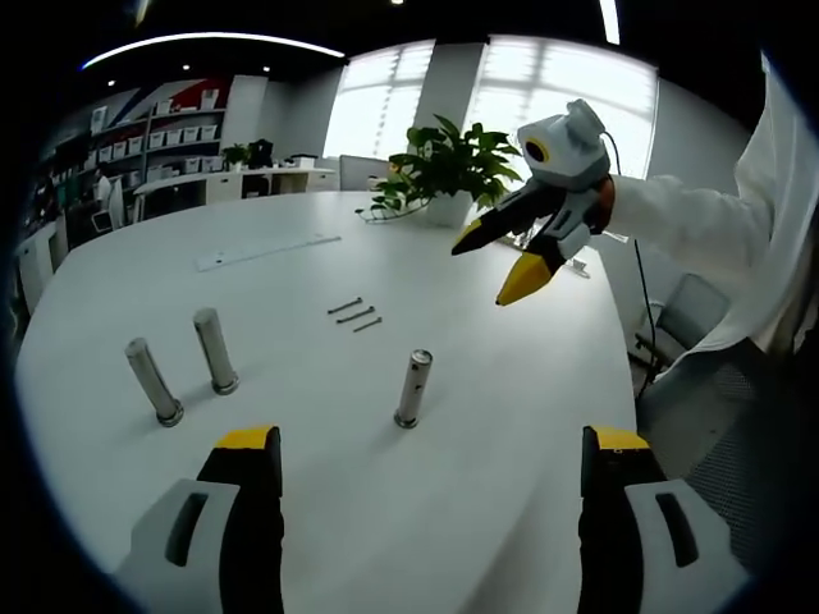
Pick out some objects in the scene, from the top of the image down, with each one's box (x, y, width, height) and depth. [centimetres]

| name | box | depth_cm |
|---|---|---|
| green potted plant | [370, 115, 152, 113] | 72.2 |
| green potted plant | [221, 143, 29, 28] | 211.4 |
| gray chair | [339, 155, 50, 36] | 149.2 |
| white storage bin | [293, 156, 22, 13] | 297.6 |

